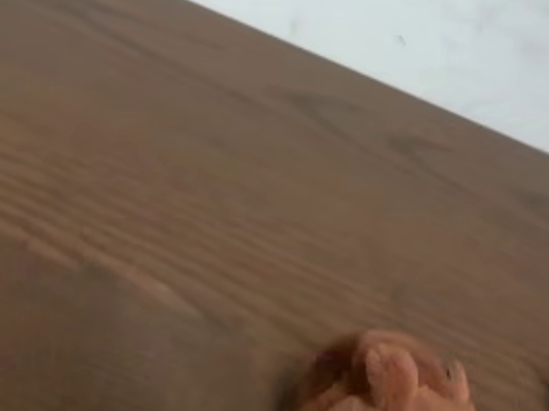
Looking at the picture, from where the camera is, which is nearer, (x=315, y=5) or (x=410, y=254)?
(x=410, y=254)

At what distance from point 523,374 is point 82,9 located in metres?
0.401

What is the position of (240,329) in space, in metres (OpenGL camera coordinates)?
(-0.016, -0.058, -0.320)

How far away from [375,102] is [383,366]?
38.6 cm

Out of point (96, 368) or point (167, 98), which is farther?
point (167, 98)

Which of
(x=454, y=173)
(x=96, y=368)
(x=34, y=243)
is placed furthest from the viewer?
(x=454, y=173)

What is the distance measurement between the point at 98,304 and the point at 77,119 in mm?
145

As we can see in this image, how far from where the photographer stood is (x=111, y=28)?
1.667 feet

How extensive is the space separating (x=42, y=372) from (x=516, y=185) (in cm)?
40.0

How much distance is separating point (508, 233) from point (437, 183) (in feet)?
0.201

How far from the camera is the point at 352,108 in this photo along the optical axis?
1.775 ft

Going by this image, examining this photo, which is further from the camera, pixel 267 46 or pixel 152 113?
pixel 267 46

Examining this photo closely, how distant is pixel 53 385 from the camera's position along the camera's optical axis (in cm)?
26.4

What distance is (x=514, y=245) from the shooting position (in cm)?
46.3

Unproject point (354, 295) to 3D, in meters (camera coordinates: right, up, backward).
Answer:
(0.043, -0.049, -0.366)

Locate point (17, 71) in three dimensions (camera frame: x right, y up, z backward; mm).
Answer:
(-160, 84, -422)

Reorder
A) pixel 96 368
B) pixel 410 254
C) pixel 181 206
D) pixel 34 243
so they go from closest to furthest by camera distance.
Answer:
pixel 96 368 < pixel 34 243 < pixel 181 206 < pixel 410 254

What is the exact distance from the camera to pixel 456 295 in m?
0.397

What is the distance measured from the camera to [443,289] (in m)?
0.398

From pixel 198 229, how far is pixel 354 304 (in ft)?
0.303

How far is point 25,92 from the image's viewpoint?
0.407m

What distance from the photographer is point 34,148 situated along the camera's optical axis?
1.216ft

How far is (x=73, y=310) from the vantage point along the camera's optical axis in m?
0.295
